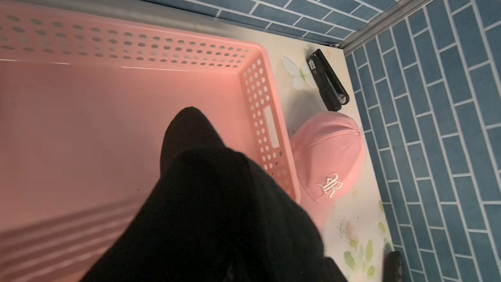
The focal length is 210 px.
Do you need to move left to be aligned with the pink cap?
No.
Along the approach direction, how far must the gripper still advance to reach the pink cap? No need to be exact.
Approx. 28 centimetres.
Am I, at my fingertips, closer than 40 centimetres to the pink basket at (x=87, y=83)?
Yes.
